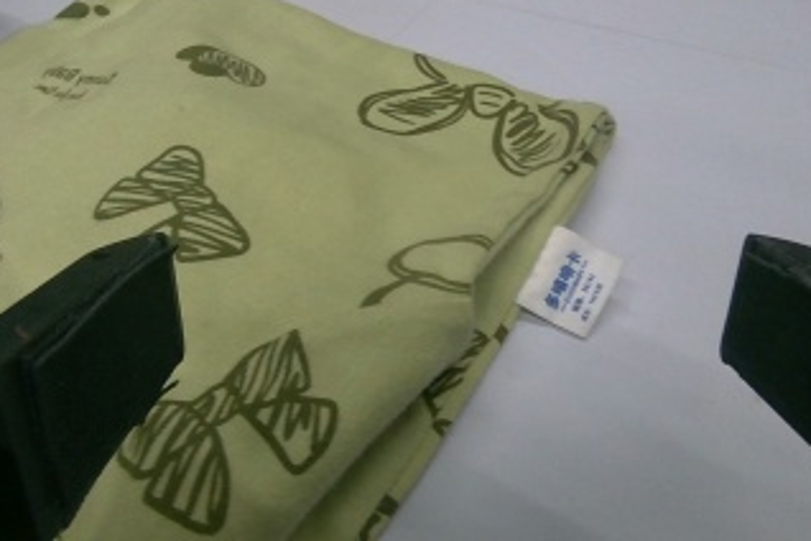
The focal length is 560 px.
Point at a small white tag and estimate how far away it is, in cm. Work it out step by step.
Location: (569, 287)
Edges: (537, 264), (605, 300)
Apparent size = √((605 - 537)² + (300 - 264)²) = 77 px
Real size ≈ 2.2 cm
Distance = focal length × real size / apparent size = 560 × 2.2 / 77 = 16.0 cm
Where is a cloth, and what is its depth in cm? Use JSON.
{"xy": [358, 179], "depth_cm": 16.0}
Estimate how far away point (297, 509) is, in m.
0.106
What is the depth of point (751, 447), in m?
0.130
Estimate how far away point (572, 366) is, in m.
0.146
